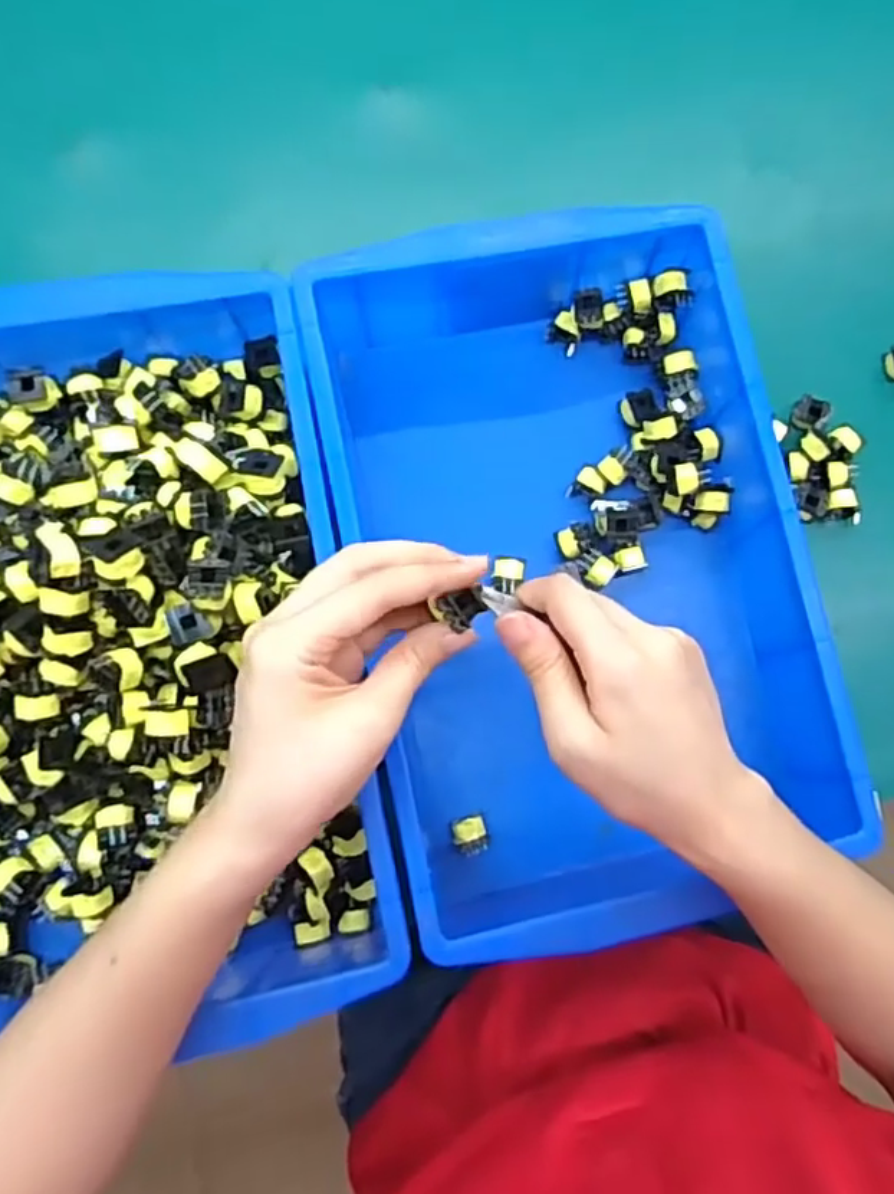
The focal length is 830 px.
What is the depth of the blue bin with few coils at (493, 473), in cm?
46.7
